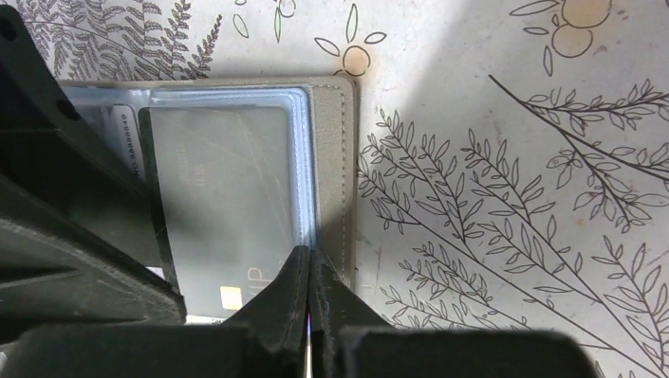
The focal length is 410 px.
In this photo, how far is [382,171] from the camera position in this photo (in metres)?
0.135

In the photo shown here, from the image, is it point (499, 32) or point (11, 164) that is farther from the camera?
point (11, 164)

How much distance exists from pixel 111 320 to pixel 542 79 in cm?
14.8

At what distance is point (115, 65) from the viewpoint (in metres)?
0.187

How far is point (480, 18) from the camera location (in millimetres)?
113

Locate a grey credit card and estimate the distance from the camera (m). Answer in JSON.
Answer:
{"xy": [224, 192], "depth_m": 0.149}

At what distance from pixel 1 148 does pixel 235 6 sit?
10.2cm

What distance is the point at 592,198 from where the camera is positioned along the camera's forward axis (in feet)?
0.360

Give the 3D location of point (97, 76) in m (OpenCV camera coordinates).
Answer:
(-0.116, -0.055, 0.195)

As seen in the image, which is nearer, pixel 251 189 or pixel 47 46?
pixel 251 189

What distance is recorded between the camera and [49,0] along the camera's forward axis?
0.654 feet

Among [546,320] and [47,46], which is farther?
[47,46]

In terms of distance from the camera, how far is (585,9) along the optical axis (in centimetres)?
10.2

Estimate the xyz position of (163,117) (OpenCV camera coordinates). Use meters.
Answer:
(-0.064, -0.026, 0.150)

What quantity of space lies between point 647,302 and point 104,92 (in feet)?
0.646

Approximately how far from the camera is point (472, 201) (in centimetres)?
12.4

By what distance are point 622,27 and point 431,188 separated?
0.197ft

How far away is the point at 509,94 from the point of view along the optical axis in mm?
114
